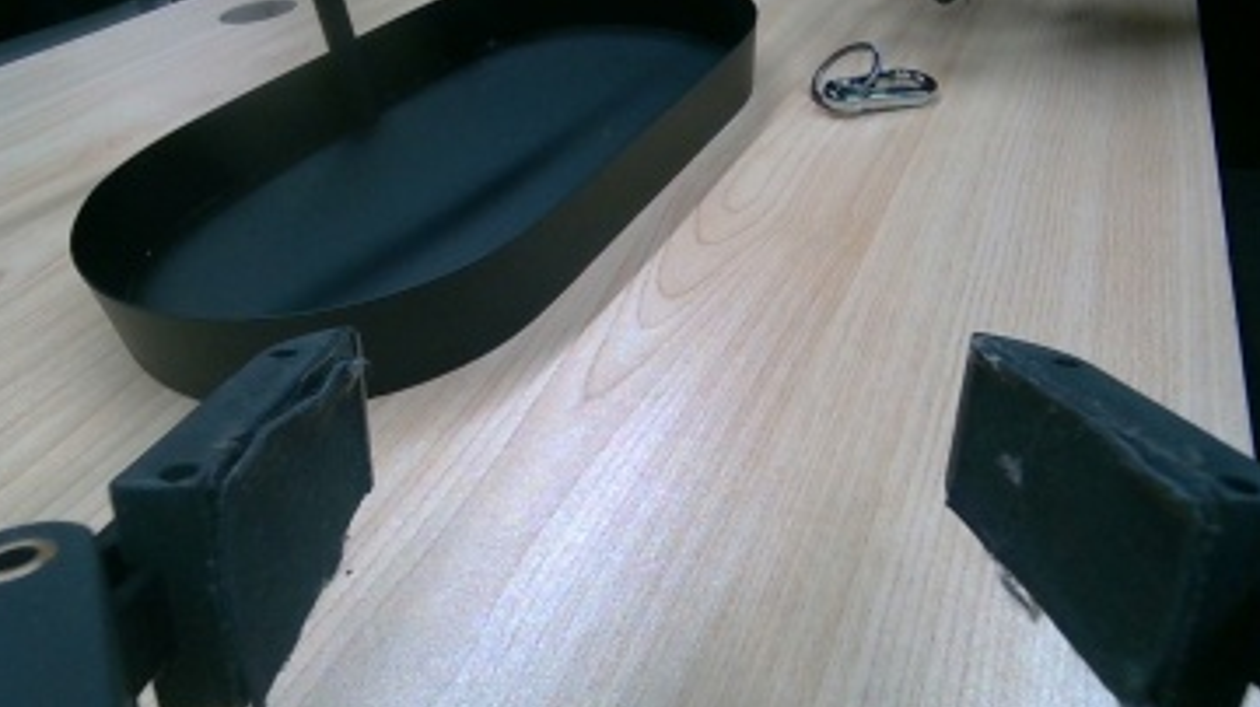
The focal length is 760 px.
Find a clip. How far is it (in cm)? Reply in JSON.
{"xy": [887, 89], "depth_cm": 31.0}
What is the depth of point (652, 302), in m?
0.219
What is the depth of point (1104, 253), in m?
0.218
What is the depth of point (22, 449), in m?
0.194
